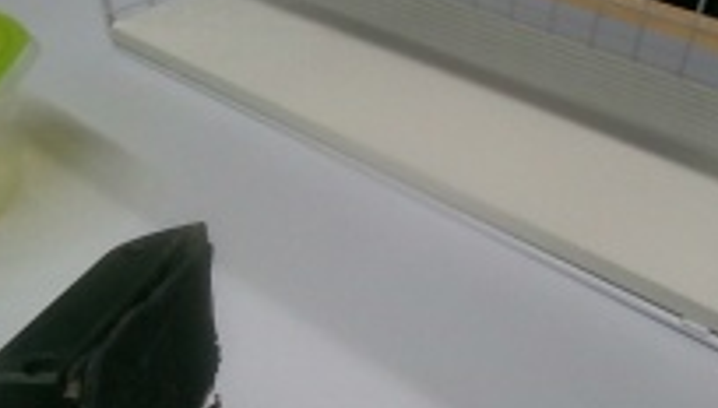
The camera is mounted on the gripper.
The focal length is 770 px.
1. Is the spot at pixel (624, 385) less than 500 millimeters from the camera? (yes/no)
yes
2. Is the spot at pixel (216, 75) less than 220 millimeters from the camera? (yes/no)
no
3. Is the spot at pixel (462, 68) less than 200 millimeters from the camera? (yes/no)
no
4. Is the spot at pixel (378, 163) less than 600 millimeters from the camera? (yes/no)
yes
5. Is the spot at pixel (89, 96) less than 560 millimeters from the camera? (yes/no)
yes
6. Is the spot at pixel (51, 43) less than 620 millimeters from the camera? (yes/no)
yes
